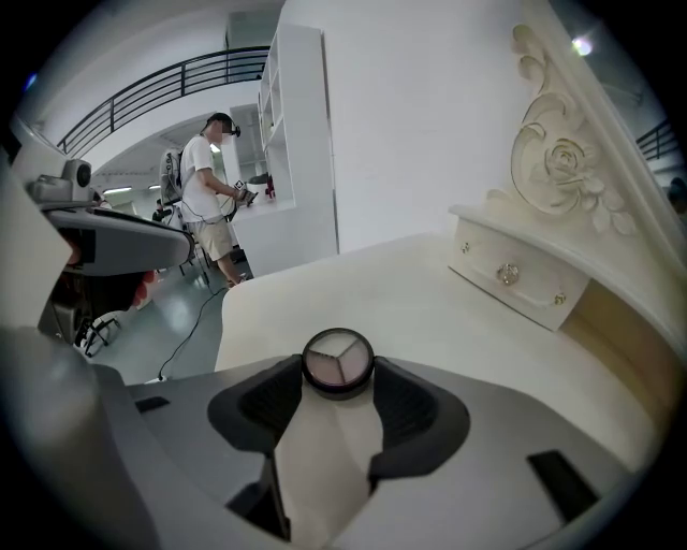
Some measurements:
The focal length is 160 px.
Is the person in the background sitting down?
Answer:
No, the person is standing.
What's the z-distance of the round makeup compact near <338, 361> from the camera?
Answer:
9.9 cm
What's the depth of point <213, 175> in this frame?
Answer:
82.2 cm
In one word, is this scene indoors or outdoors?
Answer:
Indoors
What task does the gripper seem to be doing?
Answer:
Picking up or placing a round compact
